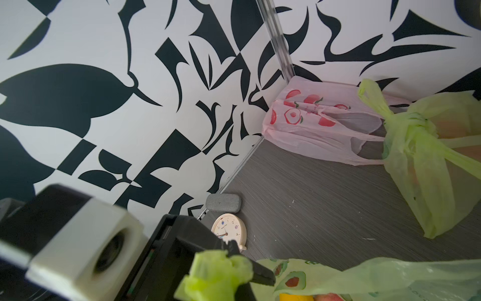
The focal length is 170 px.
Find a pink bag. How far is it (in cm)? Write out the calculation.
Location: (319, 122)
Opposite edges: (319, 158), (333, 83)
Span in the image = √((333 − 319)² + (158 − 83)²) = 76 px
Physical span ≈ 24.4 cm
Depth = focal length × physical span ÷ span in the image = 170 × 24.4 ÷ 76 = 54.6 cm
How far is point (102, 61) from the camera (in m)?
0.384
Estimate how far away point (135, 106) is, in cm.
45.5
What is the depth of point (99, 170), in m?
0.463
